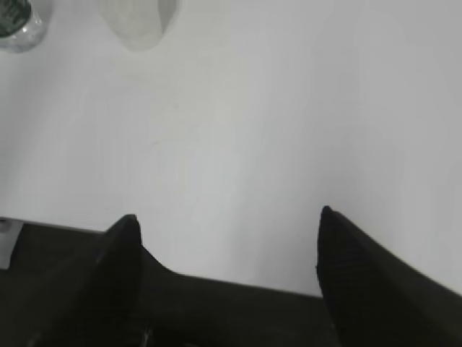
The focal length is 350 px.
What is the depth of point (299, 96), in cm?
38.1
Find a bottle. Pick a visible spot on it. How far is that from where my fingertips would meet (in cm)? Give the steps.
Where the fingertips would meet: pixel (229, 234), depth ≈ 12.1 cm
Bottle: pixel (133, 19), depth ≈ 38.2 cm
Ahead = object depth − fingertip depth = 38.2 − 12.1 = 26.1 cm
Right of the fingertips ≈ -10.4 cm
Down from the fingertips ≈ -17.6 cm
Straight-line distance = √(ahead² + right² + down²) = √(26.1² + (-10.4)² + (-17.6)²) = 33.2 cm
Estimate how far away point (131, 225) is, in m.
0.107
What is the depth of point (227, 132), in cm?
36.9
